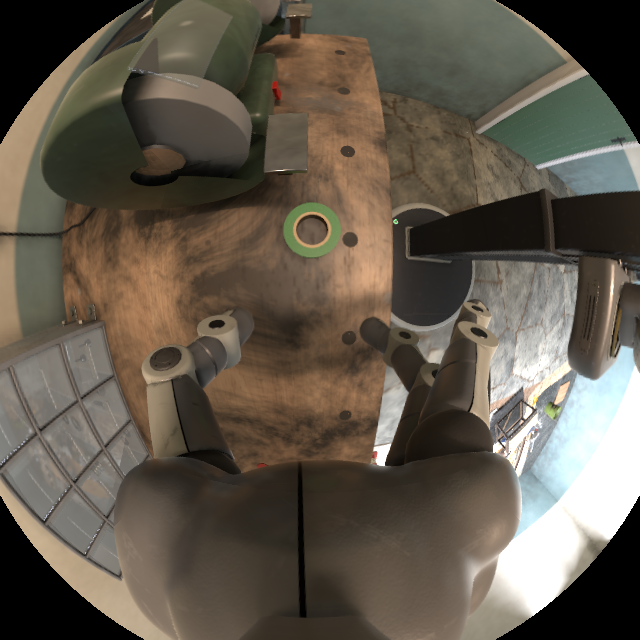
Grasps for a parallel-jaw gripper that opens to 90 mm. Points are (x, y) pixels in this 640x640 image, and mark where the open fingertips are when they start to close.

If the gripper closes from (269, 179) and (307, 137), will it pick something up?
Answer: No

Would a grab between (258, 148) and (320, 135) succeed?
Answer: Yes

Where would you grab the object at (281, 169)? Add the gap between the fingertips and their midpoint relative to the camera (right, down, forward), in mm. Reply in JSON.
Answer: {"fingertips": [[258, 159], [319, 156]], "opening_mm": 55, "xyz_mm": [-28, -144, 157]}

